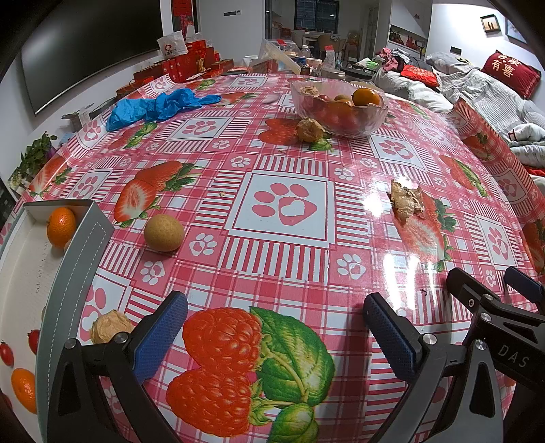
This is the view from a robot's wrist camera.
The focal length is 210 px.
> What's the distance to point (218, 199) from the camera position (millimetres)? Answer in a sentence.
Its depth is about 162 millimetres.
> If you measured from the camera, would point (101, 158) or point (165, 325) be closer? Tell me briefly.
Point (165, 325).
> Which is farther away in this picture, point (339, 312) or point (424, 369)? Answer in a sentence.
Point (339, 312) is the farther one.
